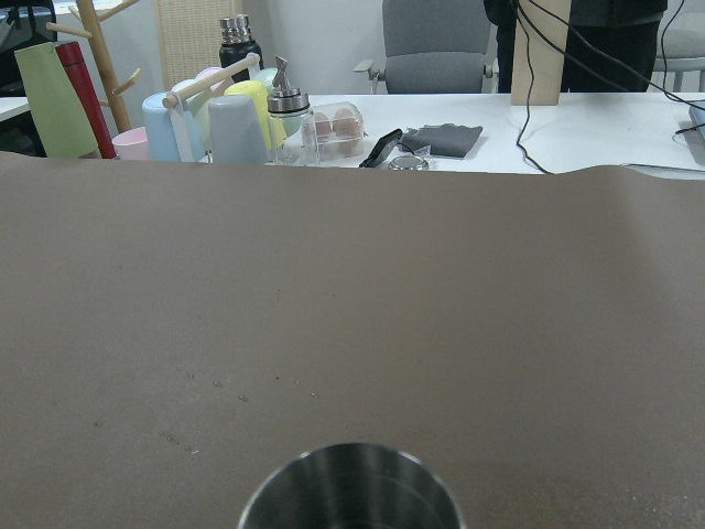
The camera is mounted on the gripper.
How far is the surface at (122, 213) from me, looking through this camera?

524 millimeters

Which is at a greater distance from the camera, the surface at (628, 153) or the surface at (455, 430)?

The surface at (628, 153)

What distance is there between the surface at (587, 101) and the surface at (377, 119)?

429 millimeters

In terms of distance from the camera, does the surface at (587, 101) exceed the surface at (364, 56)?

No

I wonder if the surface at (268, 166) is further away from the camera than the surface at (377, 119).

No

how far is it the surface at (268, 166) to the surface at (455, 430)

417 millimeters

